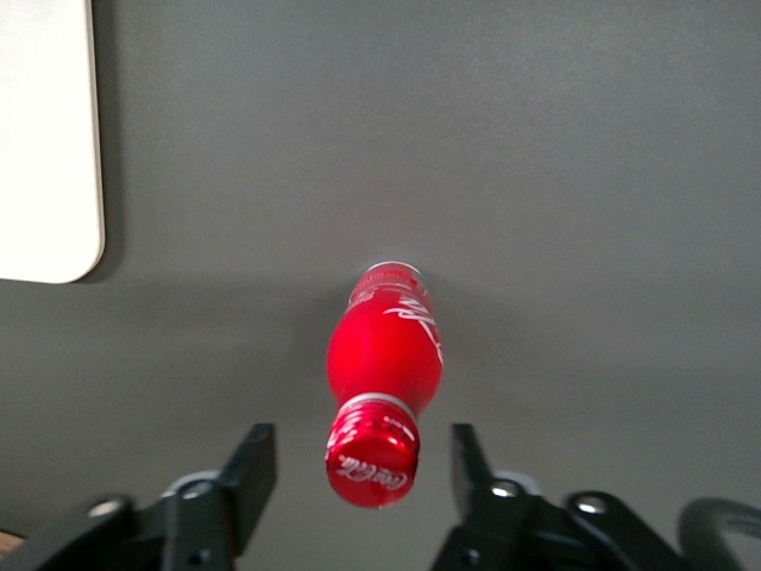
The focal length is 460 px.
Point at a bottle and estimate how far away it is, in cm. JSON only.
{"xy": [384, 350], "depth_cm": 16.5}
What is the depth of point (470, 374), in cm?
31.0
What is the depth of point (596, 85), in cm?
27.0
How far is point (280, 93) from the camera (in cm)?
27.7
